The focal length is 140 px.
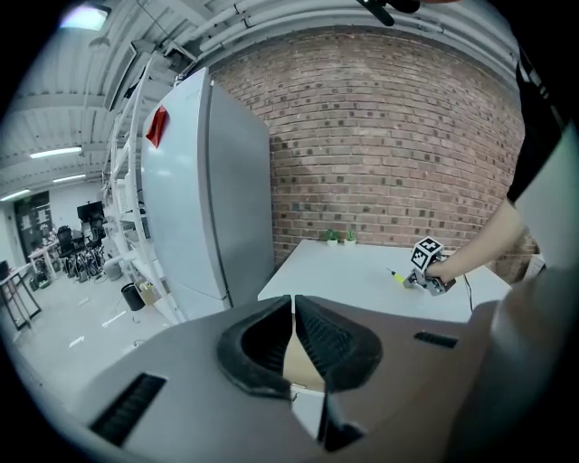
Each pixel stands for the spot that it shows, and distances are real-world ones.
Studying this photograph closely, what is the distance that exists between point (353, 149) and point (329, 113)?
27.2 centimetres

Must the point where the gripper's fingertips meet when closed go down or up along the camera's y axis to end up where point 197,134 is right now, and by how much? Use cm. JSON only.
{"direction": "up", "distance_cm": 33.6}

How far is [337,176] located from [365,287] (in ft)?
2.027

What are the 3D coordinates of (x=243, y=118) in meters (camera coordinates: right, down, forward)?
(-0.203, -0.508, 0.491)

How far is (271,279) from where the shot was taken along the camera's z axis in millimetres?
509

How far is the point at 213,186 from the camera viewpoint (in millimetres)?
412

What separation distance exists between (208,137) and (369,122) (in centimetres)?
84.2

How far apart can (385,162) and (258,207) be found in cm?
77.7

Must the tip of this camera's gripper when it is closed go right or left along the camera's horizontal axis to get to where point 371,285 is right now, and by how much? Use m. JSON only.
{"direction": "right", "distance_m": 0.302}

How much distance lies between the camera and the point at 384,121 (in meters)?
0.572

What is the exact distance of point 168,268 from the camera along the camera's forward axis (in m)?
0.539

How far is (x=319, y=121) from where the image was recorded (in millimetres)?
690

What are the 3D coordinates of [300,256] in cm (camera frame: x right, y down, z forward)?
(6.0, 13.1, 69.6)

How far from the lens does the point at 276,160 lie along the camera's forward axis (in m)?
0.842

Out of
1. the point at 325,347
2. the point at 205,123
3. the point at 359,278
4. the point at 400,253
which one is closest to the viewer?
the point at 325,347

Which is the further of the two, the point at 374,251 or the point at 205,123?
the point at 374,251

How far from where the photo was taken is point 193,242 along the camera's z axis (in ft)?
1.339

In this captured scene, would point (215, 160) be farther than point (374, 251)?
No

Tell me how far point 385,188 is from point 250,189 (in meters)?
0.759

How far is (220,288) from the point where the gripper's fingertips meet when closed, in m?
0.455

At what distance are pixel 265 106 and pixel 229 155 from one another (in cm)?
65.6

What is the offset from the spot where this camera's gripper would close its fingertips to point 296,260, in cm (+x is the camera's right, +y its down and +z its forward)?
(2.7, 9.1, 54.2)

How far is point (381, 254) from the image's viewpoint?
67.0 cm

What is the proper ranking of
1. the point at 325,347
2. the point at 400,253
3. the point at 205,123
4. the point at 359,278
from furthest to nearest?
the point at 400,253 → the point at 359,278 → the point at 205,123 → the point at 325,347

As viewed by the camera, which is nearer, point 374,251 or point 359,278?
point 359,278

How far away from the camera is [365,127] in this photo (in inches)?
24.46

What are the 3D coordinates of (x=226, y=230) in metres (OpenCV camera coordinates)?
(-0.237, -0.004, 0.491)
